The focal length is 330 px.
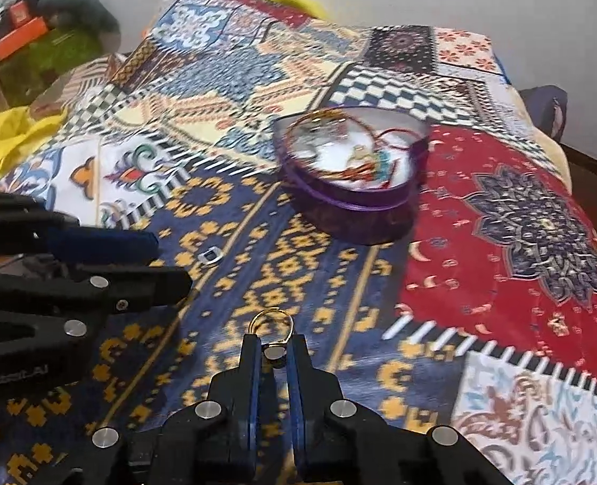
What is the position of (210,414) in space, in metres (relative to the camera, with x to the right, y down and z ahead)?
(-0.022, 0.043, 0.073)

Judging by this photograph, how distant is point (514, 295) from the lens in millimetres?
137

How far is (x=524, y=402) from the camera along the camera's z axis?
0.097 meters

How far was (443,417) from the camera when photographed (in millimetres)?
101

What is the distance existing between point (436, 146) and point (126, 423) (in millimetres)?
259

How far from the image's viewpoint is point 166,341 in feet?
0.428

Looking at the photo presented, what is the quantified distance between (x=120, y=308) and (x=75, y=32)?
178.7cm

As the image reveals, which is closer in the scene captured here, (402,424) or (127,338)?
(402,424)

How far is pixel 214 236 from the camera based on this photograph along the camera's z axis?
0.174 m

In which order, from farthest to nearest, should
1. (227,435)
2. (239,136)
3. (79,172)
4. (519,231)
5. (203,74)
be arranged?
(203,74) → (239,136) → (79,172) → (519,231) → (227,435)

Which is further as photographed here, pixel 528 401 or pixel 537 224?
pixel 537 224

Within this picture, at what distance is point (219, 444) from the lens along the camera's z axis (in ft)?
0.219

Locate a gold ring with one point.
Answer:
[272,320]

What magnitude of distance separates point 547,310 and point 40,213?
246 mm

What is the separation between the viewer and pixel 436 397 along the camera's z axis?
10.7 cm

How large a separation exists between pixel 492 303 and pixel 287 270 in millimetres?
101

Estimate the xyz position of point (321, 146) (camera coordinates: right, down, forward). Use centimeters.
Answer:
(1.5, -6.0, 19.8)

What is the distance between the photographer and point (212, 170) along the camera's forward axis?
221 millimetres
